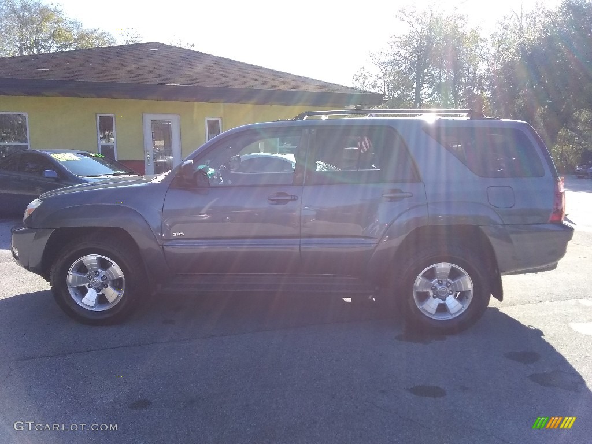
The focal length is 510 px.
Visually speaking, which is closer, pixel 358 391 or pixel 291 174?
pixel 358 391

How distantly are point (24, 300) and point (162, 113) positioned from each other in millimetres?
10879

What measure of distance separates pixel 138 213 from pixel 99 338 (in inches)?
45.4

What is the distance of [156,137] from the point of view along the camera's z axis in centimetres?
1545

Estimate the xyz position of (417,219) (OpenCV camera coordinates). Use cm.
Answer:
(106, -2, 442)

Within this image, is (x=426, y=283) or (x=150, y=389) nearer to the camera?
(x=150, y=389)

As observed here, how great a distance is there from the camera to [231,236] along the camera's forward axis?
179 inches

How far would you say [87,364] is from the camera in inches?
155

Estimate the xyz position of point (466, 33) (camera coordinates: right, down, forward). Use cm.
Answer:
(1416, -1570, 4209)

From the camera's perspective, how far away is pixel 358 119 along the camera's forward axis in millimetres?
4703

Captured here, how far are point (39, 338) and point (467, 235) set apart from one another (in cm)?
392

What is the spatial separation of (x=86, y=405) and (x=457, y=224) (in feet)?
10.6

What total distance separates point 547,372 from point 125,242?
3736 mm

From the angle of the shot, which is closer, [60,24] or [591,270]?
[591,270]

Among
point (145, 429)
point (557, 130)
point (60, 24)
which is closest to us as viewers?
point (145, 429)

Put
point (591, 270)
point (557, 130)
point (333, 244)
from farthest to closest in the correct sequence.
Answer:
point (557, 130) → point (591, 270) → point (333, 244)

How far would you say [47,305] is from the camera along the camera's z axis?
5.29m

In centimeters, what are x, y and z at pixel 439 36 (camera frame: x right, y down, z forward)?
(1193, -1539, 4203)

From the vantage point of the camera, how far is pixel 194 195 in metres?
4.55

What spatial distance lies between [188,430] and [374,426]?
44.3 inches

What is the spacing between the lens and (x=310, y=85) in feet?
54.3

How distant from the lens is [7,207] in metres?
10.1

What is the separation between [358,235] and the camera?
447cm
